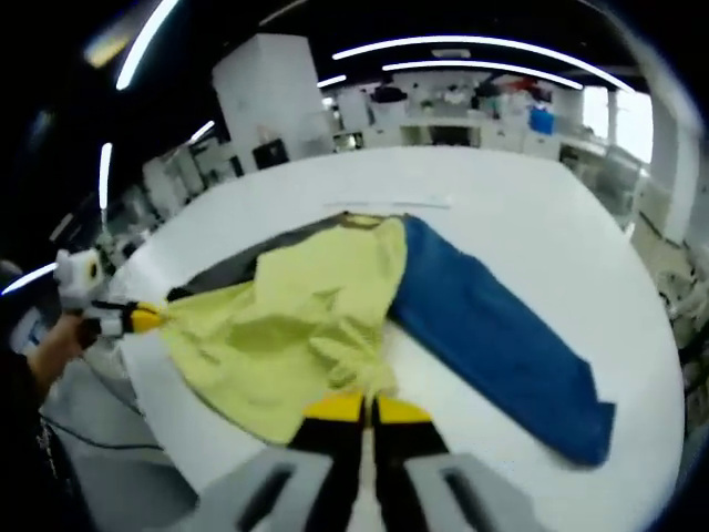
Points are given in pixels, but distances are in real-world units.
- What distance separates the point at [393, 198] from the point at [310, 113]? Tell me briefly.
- Close to 116.2 inches.
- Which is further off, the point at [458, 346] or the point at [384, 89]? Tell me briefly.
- The point at [384, 89], I'd say.
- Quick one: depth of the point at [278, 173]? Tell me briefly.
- Close to 40.3 inches.
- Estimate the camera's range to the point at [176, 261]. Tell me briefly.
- Roughly 21.8 inches.
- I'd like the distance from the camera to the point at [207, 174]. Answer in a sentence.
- The camera is 176.4 inches from the point at [207, 174].
